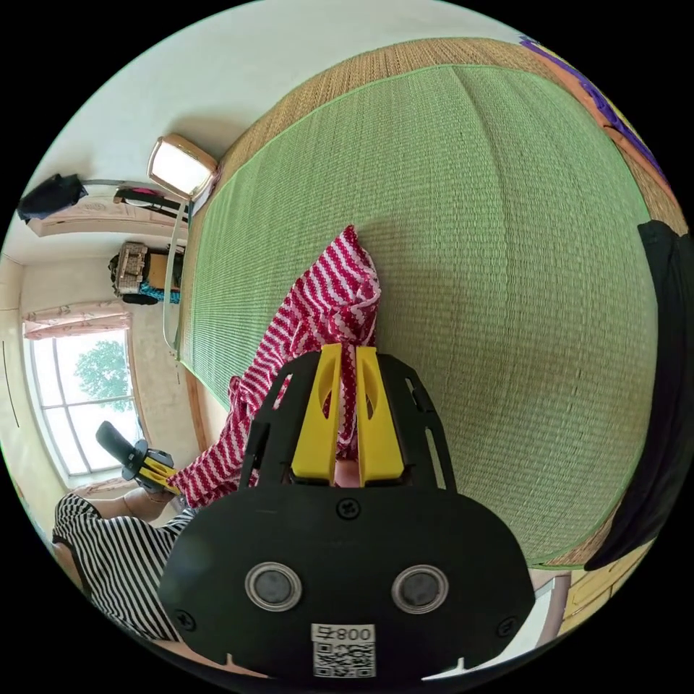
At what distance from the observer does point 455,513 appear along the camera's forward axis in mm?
42

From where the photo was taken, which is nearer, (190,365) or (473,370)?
(473,370)

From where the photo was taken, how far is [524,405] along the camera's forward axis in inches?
4.59

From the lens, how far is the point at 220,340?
1.393 feet

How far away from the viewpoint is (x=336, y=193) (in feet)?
0.668

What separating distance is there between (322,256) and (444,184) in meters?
0.143

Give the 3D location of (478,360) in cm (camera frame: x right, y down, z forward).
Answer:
(10.2, 0.5, 13.8)

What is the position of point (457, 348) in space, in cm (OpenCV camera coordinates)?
(8.8, -0.5, 14.8)

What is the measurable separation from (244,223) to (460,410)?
1.563 feet

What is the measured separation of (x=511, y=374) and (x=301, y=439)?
0.151 meters

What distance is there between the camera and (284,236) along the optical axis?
26.4cm

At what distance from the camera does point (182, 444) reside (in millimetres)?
2118

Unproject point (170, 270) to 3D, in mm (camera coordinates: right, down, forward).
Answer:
(-782, -374, 661)

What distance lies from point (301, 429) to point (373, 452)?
0.090 feet

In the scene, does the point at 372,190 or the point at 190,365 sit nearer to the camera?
the point at 372,190

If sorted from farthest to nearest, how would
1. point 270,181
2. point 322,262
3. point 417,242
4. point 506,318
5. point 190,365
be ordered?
1. point 190,365
2. point 270,181
3. point 322,262
4. point 417,242
5. point 506,318

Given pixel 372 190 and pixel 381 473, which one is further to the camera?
pixel 372 190

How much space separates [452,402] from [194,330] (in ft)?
2.414

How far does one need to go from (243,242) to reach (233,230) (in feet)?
0.267

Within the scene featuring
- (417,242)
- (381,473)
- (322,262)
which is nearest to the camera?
(381,473)

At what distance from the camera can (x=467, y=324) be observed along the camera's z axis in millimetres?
142

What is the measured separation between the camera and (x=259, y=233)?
307 millimetres

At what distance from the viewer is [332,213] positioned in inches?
8.27
